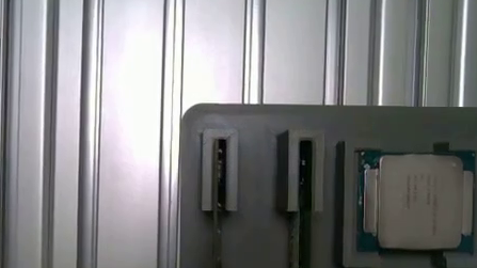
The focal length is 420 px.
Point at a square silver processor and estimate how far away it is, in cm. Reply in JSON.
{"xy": [420, 210], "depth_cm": 18.6}
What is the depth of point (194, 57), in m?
0.205
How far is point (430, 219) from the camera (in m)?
0.186
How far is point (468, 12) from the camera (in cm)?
20.5
